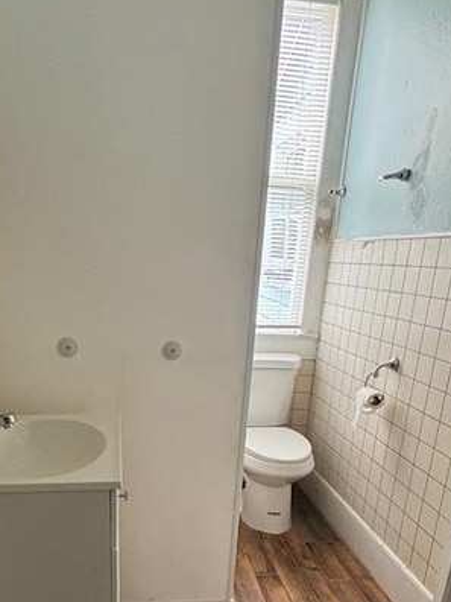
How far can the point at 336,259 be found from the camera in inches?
116

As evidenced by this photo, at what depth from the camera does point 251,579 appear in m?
2.06

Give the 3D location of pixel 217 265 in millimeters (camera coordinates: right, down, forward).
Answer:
(-31, -84, 1678)

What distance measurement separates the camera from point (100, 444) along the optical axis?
140cm

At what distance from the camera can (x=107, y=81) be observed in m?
1.59

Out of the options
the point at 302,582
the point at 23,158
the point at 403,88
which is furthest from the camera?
the point at 403,88

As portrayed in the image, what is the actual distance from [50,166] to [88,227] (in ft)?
0.61

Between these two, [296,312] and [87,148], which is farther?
[296,312]

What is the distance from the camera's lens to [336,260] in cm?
295

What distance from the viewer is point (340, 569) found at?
7.19 feet

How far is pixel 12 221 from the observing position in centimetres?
155

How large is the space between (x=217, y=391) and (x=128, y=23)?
1044 millimetres

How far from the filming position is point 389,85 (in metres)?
2.65

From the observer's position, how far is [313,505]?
2806 millimetres

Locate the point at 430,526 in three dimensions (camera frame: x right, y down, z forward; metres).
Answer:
(0.78, 0.86, 1.86)

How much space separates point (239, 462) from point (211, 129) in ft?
3.39

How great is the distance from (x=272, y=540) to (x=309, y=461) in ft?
1.47

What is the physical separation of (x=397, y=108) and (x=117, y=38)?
140cm

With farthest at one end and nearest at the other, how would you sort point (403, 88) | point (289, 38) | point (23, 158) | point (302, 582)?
1. point (289, 38)
2. point (403, 88)
3. point (302, 582)
4. point (23, 158)

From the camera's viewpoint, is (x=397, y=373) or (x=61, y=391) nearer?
(x=61, y=391)

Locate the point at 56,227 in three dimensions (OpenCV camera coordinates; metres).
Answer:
(-0.50, -0.19, 1.58)

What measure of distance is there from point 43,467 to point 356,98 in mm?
2413

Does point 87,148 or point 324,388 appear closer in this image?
point 87,148
